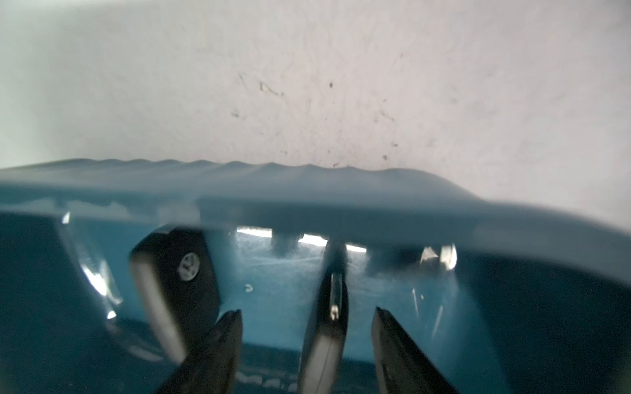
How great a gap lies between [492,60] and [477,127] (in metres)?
0.020

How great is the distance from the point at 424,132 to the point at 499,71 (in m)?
0.028

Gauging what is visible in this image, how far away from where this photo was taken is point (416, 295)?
0.108m

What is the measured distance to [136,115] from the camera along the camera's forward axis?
0.104 m

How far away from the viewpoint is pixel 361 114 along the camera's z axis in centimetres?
8.7

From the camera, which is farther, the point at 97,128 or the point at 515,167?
the point at 97,128

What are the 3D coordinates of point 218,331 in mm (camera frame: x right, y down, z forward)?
(-32, 45, 79)

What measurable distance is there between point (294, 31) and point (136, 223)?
4.74 inches

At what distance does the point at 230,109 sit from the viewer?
3.75 inches

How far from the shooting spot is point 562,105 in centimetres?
7.6

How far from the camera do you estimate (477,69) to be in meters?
0.076

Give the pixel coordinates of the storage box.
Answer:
(308, 190)

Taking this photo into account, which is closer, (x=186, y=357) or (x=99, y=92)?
(x=186, y=357)

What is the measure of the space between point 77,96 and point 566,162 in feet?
0.690

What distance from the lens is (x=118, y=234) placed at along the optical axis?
12.5 centimetres

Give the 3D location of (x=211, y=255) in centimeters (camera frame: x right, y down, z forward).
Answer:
(-5.2, 2.9, 11.7)

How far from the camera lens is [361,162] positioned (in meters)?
0.094

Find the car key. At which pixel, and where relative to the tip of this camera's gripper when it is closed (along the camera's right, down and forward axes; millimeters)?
(329, 307), offset (8, -8, -4)

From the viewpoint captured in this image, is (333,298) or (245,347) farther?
(245,347)
